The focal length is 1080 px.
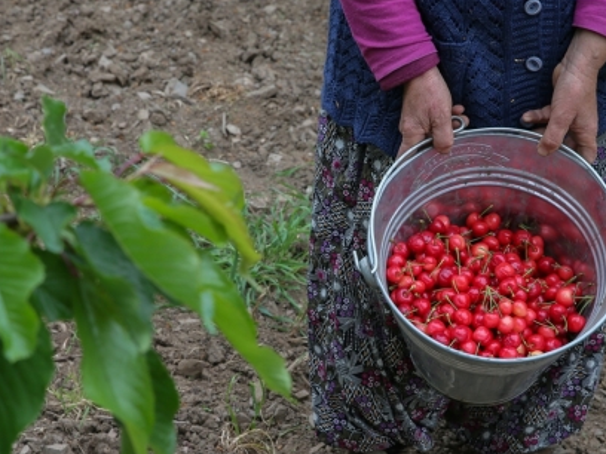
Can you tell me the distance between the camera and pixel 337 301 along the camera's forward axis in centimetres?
215

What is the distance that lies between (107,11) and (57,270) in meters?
3.02

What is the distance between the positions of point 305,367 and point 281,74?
1.36 m

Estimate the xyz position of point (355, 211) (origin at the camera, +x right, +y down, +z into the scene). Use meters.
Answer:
(0.10, -0.03, 2.07)

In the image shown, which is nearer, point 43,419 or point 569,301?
point 569,301

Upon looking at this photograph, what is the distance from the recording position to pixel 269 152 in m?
3.46

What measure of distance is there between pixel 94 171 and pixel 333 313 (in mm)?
1176

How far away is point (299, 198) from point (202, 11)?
3.63 feet

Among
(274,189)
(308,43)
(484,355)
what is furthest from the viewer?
(308,43)

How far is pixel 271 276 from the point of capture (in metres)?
2.96

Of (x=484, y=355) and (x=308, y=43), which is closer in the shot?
(x=484, y=355)

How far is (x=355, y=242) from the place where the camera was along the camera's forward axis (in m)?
2.09

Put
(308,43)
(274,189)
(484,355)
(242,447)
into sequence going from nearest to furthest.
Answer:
(484,355), (242,447), (274,189), (308,43)

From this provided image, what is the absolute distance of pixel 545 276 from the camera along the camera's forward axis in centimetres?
192

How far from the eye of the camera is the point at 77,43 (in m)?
3.79

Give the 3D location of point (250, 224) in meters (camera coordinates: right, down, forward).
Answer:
(-0.15, -0.01, 3.09)

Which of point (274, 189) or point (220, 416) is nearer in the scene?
point (220, 416)

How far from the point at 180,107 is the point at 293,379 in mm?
1237

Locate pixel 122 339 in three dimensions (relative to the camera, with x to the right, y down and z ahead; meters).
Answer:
(-0.17, 0.11, 1.04)

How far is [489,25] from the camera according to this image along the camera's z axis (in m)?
1.84

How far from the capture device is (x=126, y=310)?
1.04 m

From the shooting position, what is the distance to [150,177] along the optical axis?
1194 mm

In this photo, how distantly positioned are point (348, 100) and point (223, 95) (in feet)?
5.68
